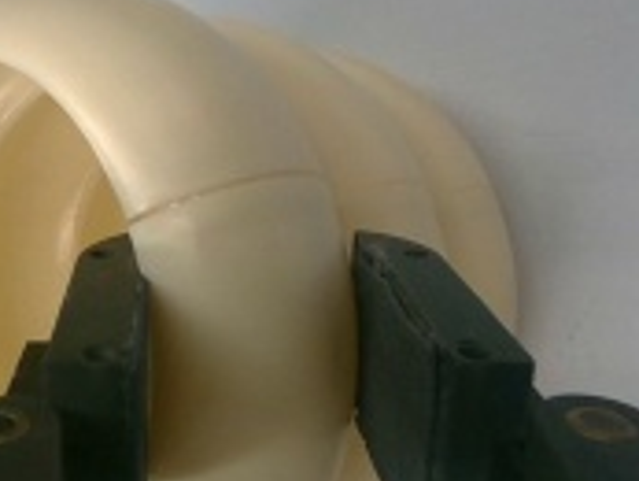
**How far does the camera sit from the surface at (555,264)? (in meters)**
0.165 meters.

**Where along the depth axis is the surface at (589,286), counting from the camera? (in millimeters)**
163 millimeters.

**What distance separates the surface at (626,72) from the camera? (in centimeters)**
15.6 centimeters.

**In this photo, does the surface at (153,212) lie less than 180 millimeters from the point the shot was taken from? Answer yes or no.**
Yes.

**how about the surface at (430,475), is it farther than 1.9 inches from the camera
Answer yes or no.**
Yes.

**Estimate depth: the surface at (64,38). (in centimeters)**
8.5 centimeters.

